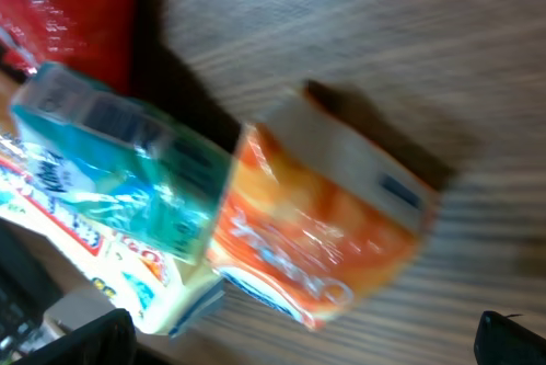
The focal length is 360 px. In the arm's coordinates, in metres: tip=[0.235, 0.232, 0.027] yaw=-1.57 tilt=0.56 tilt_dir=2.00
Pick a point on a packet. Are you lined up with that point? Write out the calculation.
Packet: at (324, 223)
Going straight down, the gripper lands at: (325, 294)
Offset right in the image: about -0.001 m
Offset up in the image: about 0.027 m
Image right, in the arm's axes = (cos(yaw), sin(yaw)) = (cos(-1.57), sin(-1.57)) = (0.001, -1.000)
Image up, in the arm's axes = (-sin(yaw), cos(yaw)) = (1.000, 0.001)
Move = offset right * image right + offset up * image up = -0.001 * (0.001, -1.000) + 0.027 * (1.000, 0.001) = (0.027, 0.001) m
Goal = tip + move = (0.235, 0.232) + (0.027, 0.001) = (0.262, 0.233) m
Distance to move = sqrt(0.027^2 + 0.001^2) = 0.027 m
Lined up (within 0.02 m)? 0.027 >= 0.02, so no
